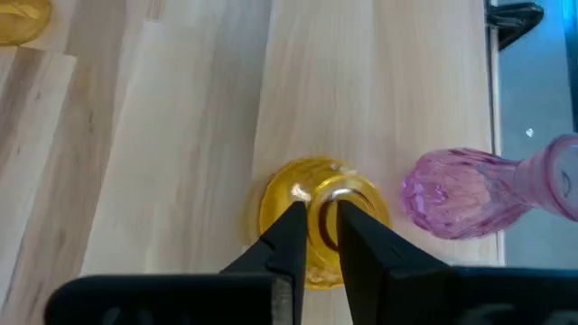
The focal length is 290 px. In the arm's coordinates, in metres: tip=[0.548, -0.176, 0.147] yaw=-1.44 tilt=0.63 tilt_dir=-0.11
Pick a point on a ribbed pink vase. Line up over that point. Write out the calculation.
Ribbed pink vase: pixel (470, 190)
Going straight down, the gripper lands at: (318, 213)
Gap right in the picture ≈ 0.094 m
Gap up in the picture ≈ 0.015 m
Picture right, in the arm's axes = (cos(yaw), sin(yaw)) = (cos(-1.44), sin(-1.44)) = (0.130, -0.991)
Picture up, in the arm's axes = (-sin(yaw), cos(yaw)) = (0.991, 0.130)
Move = gap right × picture right + gap up × picture up = 0.094 × (0.130, -0.991) + 0.015 × (0.991, 0.130) = (0.027, -0.091) m
New position = tip + move = (0.548, -0.176) + (0.027, -0.091) = (0.575, -0.267) m
Distance to move = √(0.027² + (-0.091)²) = 0.095 m
Lined up before moving (within 0.02 m)? 0.095 ≥ 0.02, so no
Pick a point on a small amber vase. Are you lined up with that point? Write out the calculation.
Small amber vase: pixel (14, 22)
Going straight down, the gripper lands at: (318, 213)
Gap right in the picture ≈ -0.214 m
Gap up in the picture ≈ 0.153 m
Picture right, in the arm's axes = (cos(yaw), sin(yaw)) = (cos(-1.44), sin(-1.44)) = (0.130, -0.991)
Picture up, in the arm's axes = (-sin(yaw), cos(yaw)) = (0.991, 0.130)
Move = gap right × picture right + gap up × picture up = -0.214 × (0.130, -0.991) + 0.153 × (0.991, 0.130) = (0.124, 0.232) m
New position = tip + move = (0.548, -0.176) + (0.124, 0.232) = (0.672, 0.056) m
Distance to move = √(0.124² + 0.232²) = 0.263 m
Lined up (within 0.02 m)? 0.263 ≥ 0.02, so no
